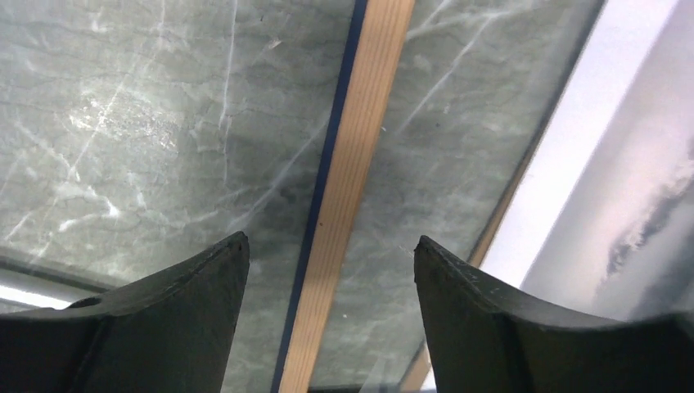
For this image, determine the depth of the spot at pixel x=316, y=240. 0.16 metres
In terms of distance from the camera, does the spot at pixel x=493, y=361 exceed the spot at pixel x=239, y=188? No
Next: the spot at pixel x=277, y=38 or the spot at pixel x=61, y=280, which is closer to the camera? The spot at pixel x=277, y=38
